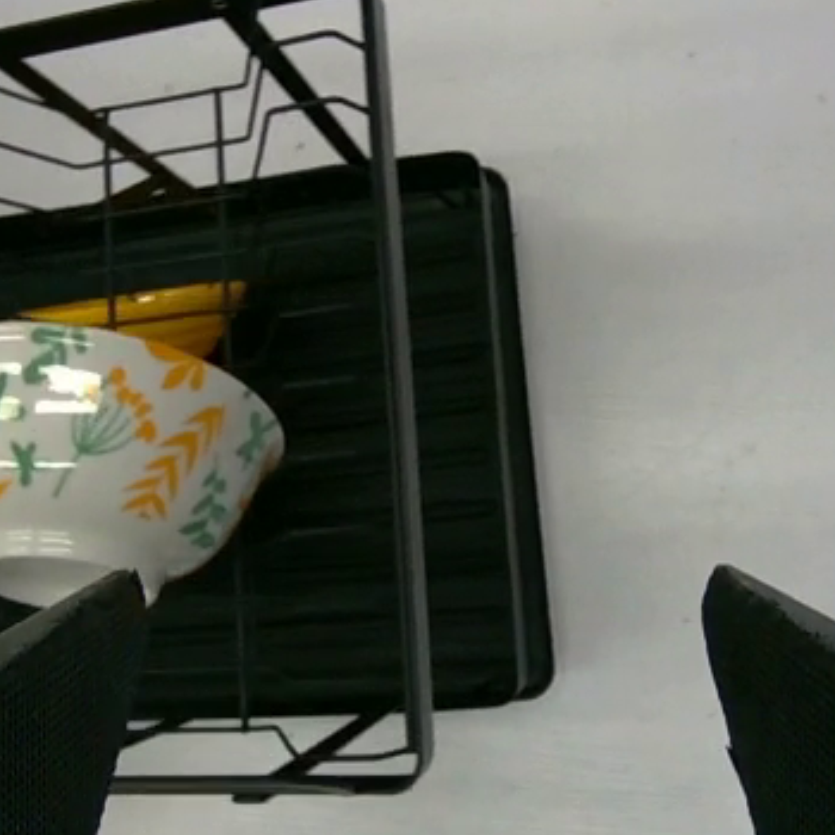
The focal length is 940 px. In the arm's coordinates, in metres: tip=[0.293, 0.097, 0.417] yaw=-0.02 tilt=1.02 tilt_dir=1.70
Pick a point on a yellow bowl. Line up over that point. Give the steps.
Yellow bowl: at (141, 306)
Where the gripper would land: (589, 567)
Gap right in the image ~ -0.231 m
Gap up in the image ~ 0.139 m
Image right, in the arm's axes = (cos(yaw), sin(yaw)) = (cos(-0.02), sin(-0.02)) = (1.000, -0.020)
Image up, in the arm's axes = (-sin(yaw), cos(yaw)) = (0.020, 1.000)
Move = gap right * image right + gap up * image up = -0.231 * (1.000, -0.020) + 0.139 * (0.020, 1.000) = (-0.228, 0.144) m
Goal = tip + move = (0.293, 0.097) + (-0.228, 0.144) = (0.065, 0.241) m
Distance to move = sqrt((-0.228)**2 + 0.144**2) = 0.270 m
Lined up before moving (within 0.02 m)? 0.270 >= 0.02, so no
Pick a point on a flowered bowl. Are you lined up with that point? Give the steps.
Flowered bowl: at (87, 454)
Where the gripper would land: (589, 567)
Gap right in the image ~ -0.113 m
Gap up in the image ~ 0.029 m
Image right, in the arm's axes = (cos(yaw), sin(yaw)) = (cos(-0.02), sin(-0.02)) = (1.000, -0.020)
Image up, in the arm's axes = (-sin(yaw), cos(yaw)) = (0.020, 1.000)
Move = gap right * image right + gap up * image up = -0.113 * (1.000, -0.020) + 0.029 * (0.020, 1.000) = (-0.112, 0.031) m
Goal = tip + move = (0.293, 0.097) + (-0.112, 0.031) = (0.181, 0.128) m
Distance to move = sqrt((-0.112)**2 + 0.031**2) = 0.116 m
Lined up (within 0.02 m)? 0.116 >= 0.02, so no
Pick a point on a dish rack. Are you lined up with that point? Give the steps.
Dish rack: at (509, 454)
Where the gripper would land: (589, 567)
Gap right in the image ~ -0.040 m
Gap up in the image ~ 0.062 m
Image right, in the arm's axes = (cos(yaw), sin(yaw)) = (cos(-0.02), sin(-0.02)) = (1.000, -0.020)
Image up, in the arm's axes = (-sin(yaw), cos(yaw)) = (0.020, 1.000)
Move = gap right * image right + gap up * image up = -0.040 * (1.000, -0.020) + 0.062 * (0.020, 1.000) = (-0.039, 0.063) m
Goal = tip + move = (0.293, 0.097) + (-0.039, 0.063) = (0.254, 0.160) m
Distance to move = sqrt((-0.039)**2 + 0.063**2) = 0.074 m
Lined up (within 0.02 m)? 0.074 >= 0.02, so no
